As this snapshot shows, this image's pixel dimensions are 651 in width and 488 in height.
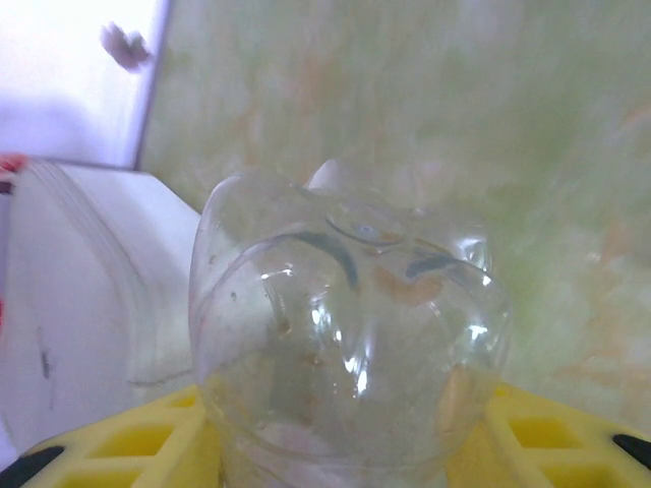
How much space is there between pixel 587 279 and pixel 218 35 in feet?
0.944

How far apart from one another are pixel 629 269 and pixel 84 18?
39.8 centimetres

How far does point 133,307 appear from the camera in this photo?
198 millimetres

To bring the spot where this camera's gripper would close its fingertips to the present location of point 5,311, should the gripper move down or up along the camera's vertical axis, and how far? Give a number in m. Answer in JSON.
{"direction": "down", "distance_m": 0.023}

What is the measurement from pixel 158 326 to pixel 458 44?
200 mm

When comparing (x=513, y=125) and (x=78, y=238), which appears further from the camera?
(x=78, y=238)

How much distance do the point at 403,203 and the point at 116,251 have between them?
0.155 meters

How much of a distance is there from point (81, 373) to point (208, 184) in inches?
6.02

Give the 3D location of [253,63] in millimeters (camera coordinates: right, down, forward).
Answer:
(-51, -124, 269)

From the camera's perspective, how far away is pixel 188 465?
0.197 feet

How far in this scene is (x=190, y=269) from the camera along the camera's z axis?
0.219 meters

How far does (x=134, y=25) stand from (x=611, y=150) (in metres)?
0.368

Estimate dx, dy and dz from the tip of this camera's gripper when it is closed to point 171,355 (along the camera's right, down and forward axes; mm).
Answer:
(-86, 23, 118)

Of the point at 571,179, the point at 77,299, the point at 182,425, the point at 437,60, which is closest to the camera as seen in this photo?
the point at 182,425

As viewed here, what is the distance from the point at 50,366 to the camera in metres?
0.280

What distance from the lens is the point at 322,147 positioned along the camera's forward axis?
0.759 ft

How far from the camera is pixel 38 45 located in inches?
11.94

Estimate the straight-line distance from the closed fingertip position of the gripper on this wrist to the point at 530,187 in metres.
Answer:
0.122

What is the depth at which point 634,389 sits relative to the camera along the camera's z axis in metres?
0.141

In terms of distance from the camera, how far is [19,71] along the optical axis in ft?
0.997

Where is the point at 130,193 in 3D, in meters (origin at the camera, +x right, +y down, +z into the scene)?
(-0.143, -0.037, 0.285)

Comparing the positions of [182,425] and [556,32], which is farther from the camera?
[556,32]

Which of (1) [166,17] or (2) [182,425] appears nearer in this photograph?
(2) [182,425]

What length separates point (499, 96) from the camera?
0.551ft

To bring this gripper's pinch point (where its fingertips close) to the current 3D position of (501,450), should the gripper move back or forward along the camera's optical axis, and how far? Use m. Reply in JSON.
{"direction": "back", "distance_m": 0.034}

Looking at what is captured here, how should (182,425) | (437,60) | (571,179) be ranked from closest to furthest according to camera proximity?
(182,425) < (571,179) < (437,60)

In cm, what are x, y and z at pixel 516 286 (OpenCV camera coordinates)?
(7.9, 1.7, 16.6)
